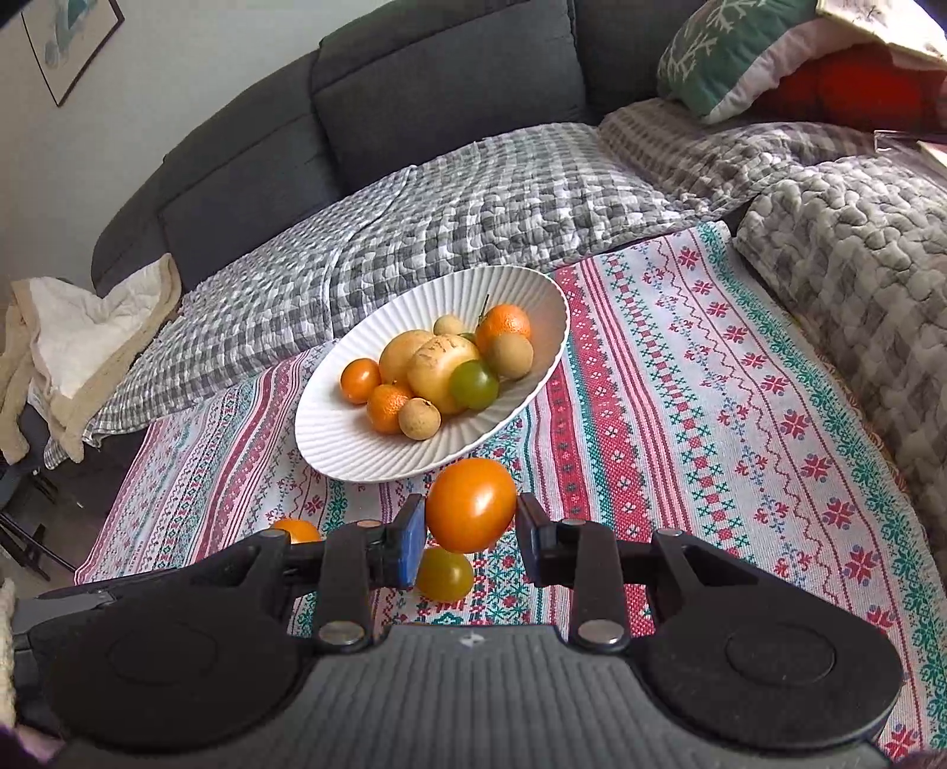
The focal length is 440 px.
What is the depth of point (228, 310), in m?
0.554
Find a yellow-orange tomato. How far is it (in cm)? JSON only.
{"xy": [472, 500], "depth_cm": 13.5}
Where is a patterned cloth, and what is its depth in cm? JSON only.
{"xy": [688, 407], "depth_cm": 22.0}
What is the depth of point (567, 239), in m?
0.362
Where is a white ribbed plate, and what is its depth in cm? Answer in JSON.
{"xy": [337, 439], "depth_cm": 30.1}
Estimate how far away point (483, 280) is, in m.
0.357
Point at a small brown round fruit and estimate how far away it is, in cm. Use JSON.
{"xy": [419, 420], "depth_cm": 26.7}
